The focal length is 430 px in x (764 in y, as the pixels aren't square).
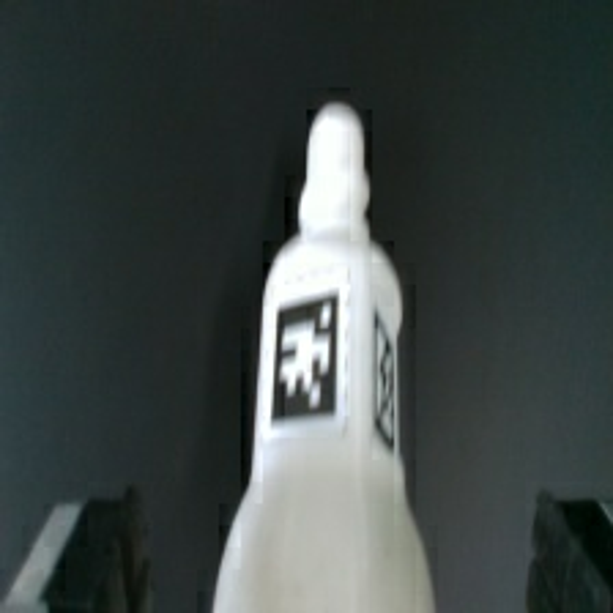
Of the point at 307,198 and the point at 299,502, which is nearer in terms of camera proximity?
the point at 299,502

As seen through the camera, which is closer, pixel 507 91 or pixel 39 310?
pixel 39 310

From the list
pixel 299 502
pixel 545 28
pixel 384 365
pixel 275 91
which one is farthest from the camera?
pixel 545 28

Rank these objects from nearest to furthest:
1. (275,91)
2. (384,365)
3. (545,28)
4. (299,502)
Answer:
(299,502)
(384,365)
(275,91)
(545,28)

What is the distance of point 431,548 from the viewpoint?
0.16 meters

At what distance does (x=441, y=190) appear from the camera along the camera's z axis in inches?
7.07

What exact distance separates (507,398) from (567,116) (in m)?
0.08

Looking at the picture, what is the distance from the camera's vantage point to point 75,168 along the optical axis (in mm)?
160

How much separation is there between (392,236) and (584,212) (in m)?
0.09

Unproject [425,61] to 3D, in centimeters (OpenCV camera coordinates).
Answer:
(5.0, -5.8, 18.7)

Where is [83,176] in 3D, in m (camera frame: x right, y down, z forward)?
(-0.084, -0.026, 0.160)

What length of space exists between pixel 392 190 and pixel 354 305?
2.58 inches

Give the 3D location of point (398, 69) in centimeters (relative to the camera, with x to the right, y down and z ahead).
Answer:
(3.7, -5.6, 18.5)

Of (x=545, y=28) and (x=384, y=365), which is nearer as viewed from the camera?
(x=384, y=365)

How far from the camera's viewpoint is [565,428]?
17.2 centimetres

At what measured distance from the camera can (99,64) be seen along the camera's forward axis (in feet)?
0.55

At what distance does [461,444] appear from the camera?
16.5 cm

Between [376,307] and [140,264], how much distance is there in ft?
0.29

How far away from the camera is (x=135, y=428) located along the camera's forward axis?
150 mm

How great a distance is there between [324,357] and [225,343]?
5.3cm

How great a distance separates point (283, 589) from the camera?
0.10m

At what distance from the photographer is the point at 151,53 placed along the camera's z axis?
0.559 ft

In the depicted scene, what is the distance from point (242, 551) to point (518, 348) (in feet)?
0.40
